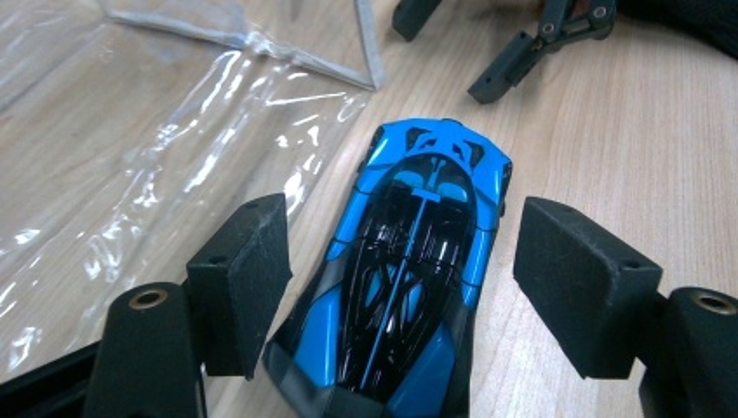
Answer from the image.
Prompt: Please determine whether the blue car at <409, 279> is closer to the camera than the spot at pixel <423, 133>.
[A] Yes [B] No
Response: A

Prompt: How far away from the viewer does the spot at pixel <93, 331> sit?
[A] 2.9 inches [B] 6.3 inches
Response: B

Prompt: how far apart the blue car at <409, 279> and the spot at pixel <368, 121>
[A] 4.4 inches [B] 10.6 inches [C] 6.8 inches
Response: A

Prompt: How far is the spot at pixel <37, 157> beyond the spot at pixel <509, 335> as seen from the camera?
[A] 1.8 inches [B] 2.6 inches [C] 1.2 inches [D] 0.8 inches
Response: A

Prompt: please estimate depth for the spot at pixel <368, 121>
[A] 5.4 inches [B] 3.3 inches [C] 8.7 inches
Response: C

